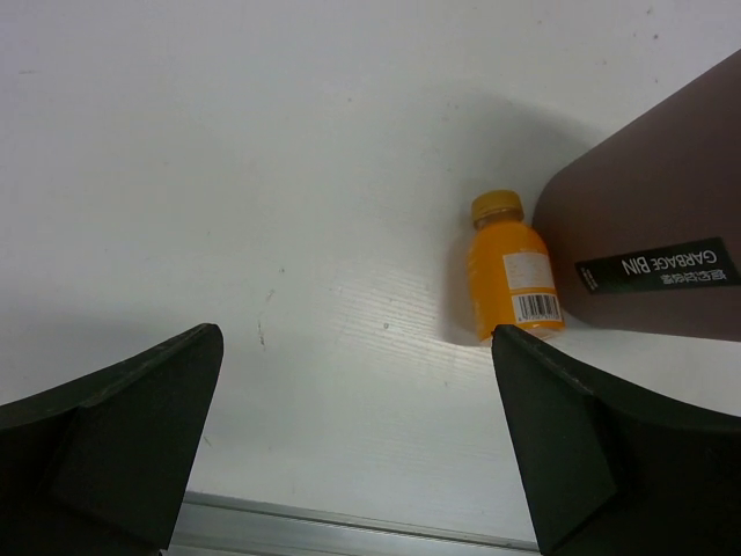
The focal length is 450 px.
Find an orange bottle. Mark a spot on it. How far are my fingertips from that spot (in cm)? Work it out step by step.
Where the fingertips would meet: at (355, 334), depth ≈ 14.9 cm
Orange bottle: at (511, 278), depth ≈ 31.5 cm
Ahead = object depth − fingertip depth = 31.5 − 14.9 = 16.6 cm
Right of the fingertips ≈ 10.2 cm
Down from the fingertips ≈ -2.0 cm
Straight-line distance = √(ahead² + right² + down²) = √(16.6² + 10.2² + (-2.0)²) = 19.6 cm
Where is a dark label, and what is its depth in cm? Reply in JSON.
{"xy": [701, 263], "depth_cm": 22.9}
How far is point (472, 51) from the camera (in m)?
0.400
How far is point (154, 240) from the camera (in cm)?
33.1
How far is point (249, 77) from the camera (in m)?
0.357
